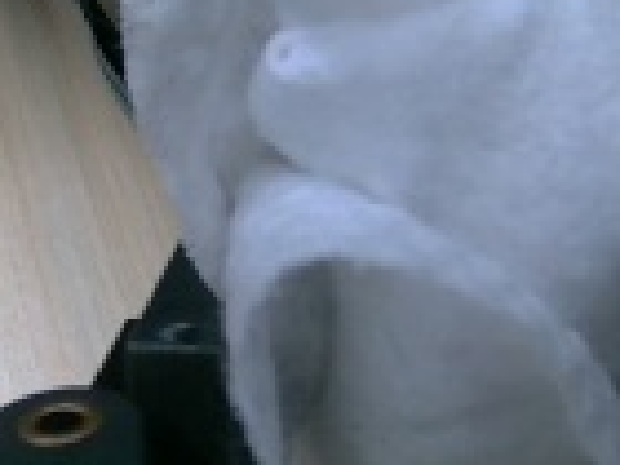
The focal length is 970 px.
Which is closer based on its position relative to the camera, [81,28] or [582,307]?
[582,307]

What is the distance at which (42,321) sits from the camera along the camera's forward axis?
166 millimetres

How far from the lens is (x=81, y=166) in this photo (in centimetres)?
18.2

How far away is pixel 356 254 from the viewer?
64mm

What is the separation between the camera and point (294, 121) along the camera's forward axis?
6.5cm

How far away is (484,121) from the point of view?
2.63 inches

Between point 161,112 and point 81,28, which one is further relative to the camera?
point 81,28

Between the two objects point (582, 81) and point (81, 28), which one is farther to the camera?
point (81, 28)

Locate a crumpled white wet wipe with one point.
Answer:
[400, 104]

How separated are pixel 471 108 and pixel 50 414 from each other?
1.44 inches

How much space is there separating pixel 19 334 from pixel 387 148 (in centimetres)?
11.5

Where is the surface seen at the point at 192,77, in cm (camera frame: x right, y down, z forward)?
(-0.8, -1.1, 7.0)

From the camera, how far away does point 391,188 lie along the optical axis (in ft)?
0.217

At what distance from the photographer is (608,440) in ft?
0.239

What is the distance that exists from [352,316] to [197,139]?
0.058 ft

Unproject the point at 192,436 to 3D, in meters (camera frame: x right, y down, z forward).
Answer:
(-0.009, 0.015, 0.073)

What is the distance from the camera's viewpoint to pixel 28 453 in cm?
6.5

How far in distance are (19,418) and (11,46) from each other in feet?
0.477
